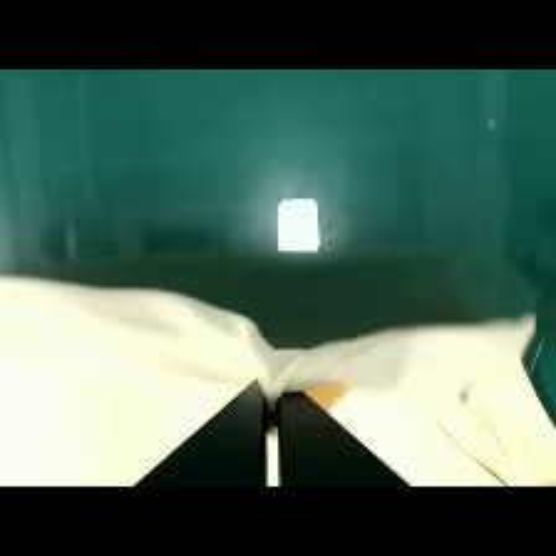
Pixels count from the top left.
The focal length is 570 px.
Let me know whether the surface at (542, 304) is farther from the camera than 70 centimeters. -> nope
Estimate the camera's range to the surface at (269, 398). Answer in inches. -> 6.0 inches
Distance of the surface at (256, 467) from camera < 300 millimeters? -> yep
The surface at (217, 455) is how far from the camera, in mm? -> 115 millimeters
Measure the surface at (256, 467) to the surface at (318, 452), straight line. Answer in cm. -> 2.4 centimeters
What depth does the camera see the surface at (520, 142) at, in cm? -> 33.8 centimeters
